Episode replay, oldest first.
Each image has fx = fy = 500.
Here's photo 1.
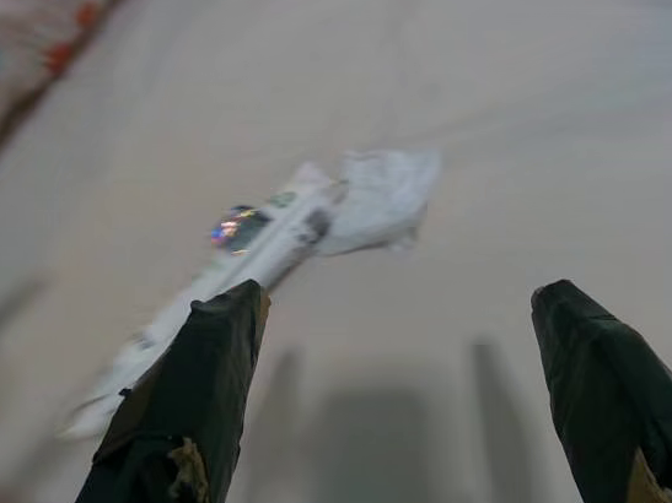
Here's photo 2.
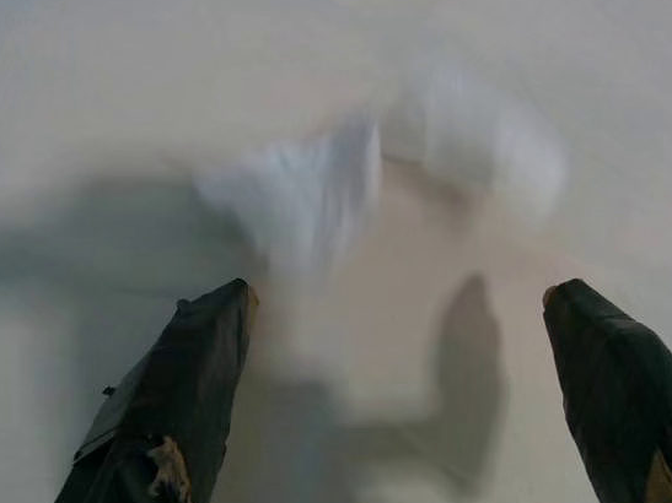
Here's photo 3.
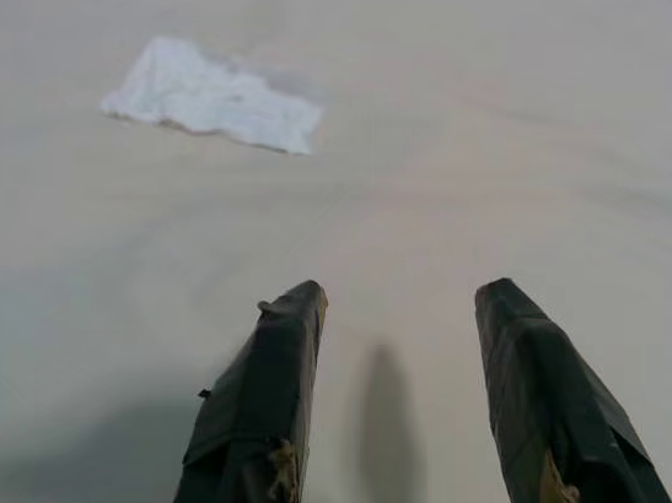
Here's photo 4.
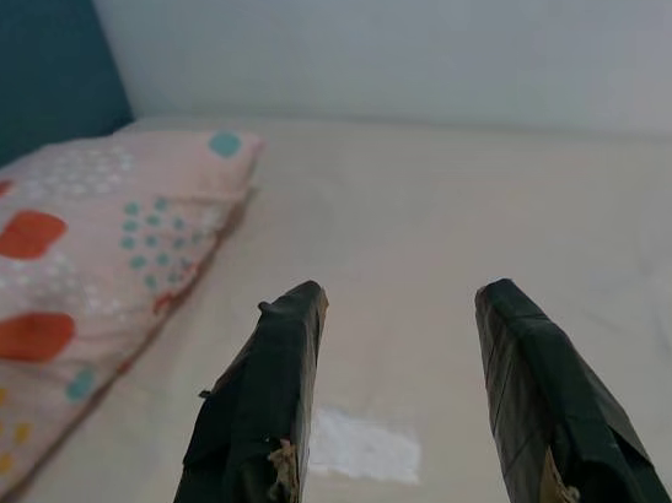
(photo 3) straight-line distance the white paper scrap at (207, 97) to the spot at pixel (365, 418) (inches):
6
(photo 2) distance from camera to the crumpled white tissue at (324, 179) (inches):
5
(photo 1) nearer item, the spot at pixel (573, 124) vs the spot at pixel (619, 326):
spot at pixel (619, 326)
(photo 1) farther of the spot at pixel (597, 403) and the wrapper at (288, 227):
wrapper at (288, 227)
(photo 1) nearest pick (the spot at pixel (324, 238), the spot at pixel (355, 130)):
spot at pixel (324, 238)
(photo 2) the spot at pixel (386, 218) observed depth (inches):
5
